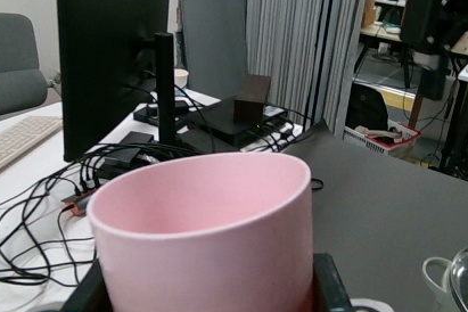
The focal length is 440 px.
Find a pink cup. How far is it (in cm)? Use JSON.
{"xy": [204, 237], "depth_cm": 10.6}
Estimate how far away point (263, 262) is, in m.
0.113
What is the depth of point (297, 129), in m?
1.294
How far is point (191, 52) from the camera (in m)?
2.345
